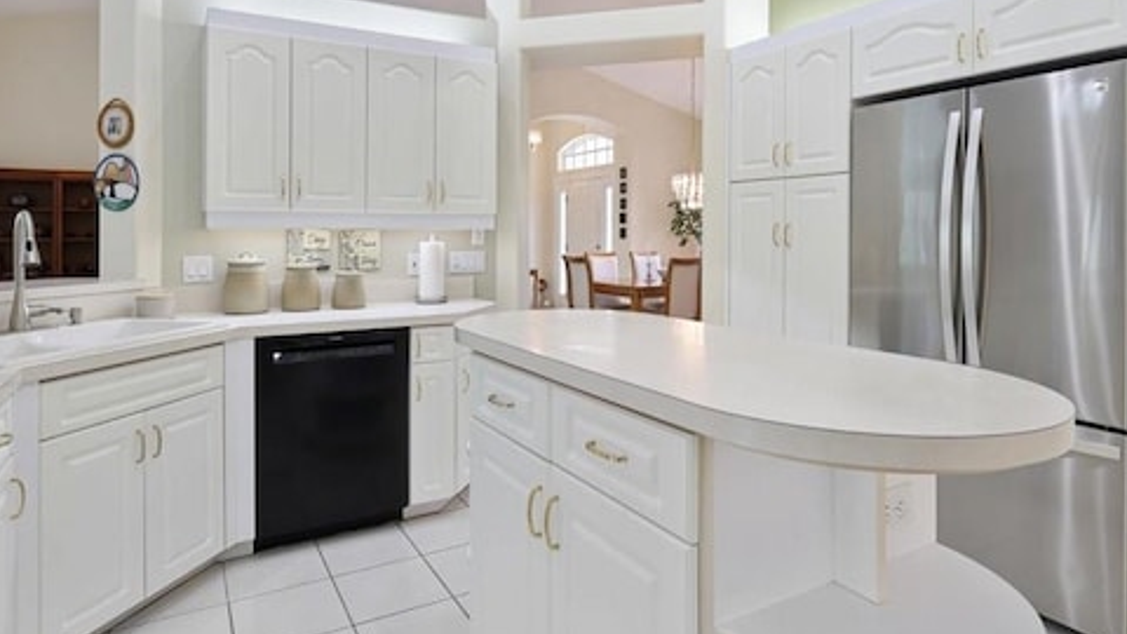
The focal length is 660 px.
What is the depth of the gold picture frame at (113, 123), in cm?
278.1
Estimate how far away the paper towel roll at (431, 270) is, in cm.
329.1
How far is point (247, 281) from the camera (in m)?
2.93
